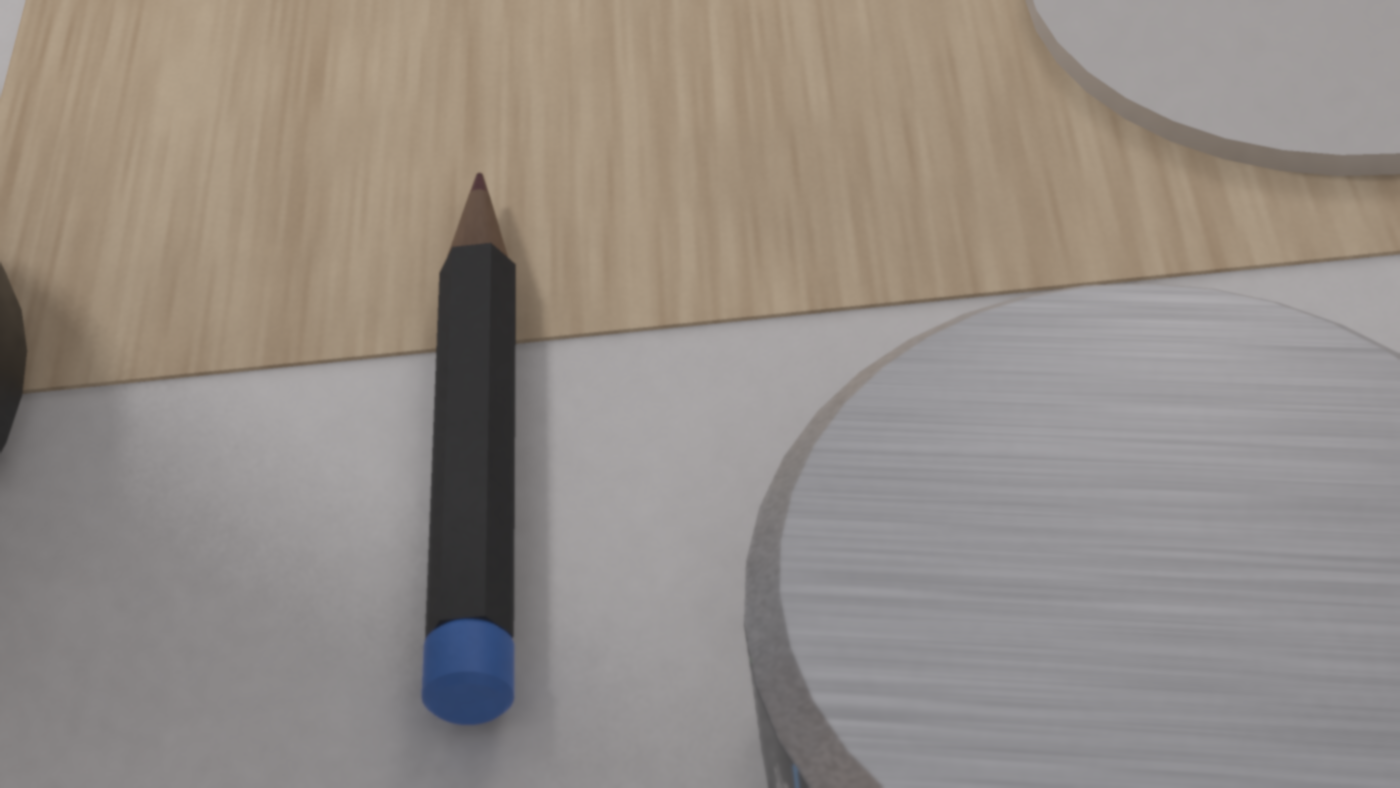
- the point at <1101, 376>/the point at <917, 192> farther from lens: the point at <917, 192>
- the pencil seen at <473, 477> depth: 0.262 m
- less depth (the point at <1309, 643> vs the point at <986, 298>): the point at <1309, 643>
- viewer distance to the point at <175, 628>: 0.265 m
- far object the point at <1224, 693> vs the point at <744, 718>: the point at <744, 718>
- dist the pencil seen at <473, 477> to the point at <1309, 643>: 0.105 m
